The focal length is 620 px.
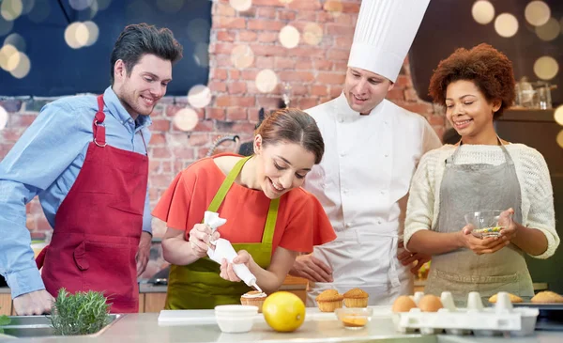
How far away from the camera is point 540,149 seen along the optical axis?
3.39m

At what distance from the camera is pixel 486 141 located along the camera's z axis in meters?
2.24

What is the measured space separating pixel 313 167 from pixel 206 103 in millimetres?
1736

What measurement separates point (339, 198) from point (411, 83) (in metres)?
2.09

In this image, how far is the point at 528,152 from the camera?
7.16 feet

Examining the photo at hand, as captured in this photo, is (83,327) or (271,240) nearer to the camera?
(83,327)

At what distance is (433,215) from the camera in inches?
87.4

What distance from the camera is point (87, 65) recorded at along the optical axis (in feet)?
12.8

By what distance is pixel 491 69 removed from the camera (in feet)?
7.26

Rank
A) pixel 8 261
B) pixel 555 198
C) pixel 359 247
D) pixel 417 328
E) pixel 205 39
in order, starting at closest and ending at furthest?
pixel 417 328 → pixel 8 261 → pixel 359 247 → pixel 555 198 → pixel 205 39

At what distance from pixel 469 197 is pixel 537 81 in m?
2.09

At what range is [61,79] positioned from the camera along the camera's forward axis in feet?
12.7

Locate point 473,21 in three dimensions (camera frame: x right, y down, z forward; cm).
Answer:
(127, -99, 412)

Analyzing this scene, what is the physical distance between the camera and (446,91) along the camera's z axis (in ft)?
7.59

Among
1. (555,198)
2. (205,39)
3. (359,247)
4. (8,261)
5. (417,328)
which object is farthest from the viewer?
(205,39)

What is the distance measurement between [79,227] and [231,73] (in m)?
2.26

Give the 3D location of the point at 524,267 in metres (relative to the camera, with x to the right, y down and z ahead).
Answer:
(0.84, 0.33, 2.14)

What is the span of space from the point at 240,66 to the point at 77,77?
1.03 metres

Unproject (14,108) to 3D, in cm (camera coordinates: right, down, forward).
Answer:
(-163, -38, 381)

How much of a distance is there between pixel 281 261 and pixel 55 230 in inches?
28.7

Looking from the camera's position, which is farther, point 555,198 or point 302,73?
point 302,73

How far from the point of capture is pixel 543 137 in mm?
3400
